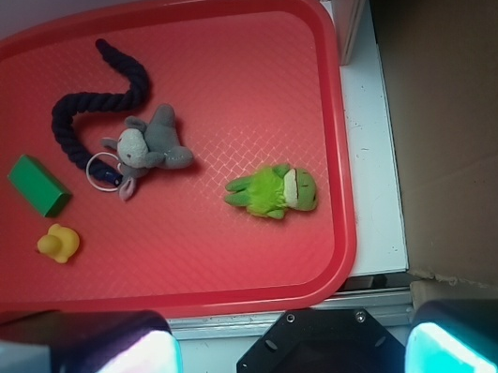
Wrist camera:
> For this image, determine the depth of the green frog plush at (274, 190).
about 0.258 metres
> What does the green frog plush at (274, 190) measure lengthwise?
about 0.076 metres
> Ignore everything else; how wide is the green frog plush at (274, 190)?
about 0.045 metres
